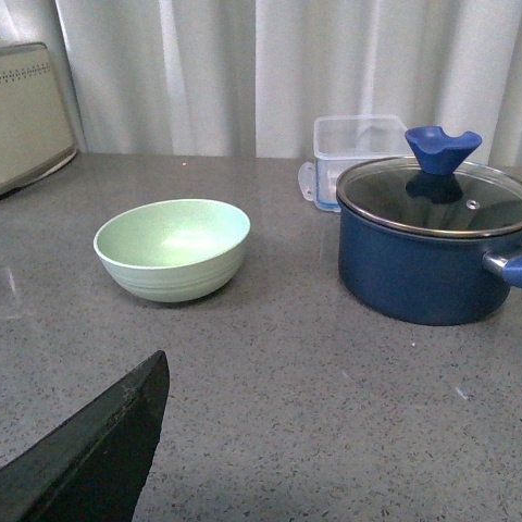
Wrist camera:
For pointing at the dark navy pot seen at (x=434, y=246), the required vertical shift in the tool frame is down.
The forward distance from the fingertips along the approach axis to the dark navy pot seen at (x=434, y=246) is 0.201 meters.
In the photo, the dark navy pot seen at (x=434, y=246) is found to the right of the gripper.
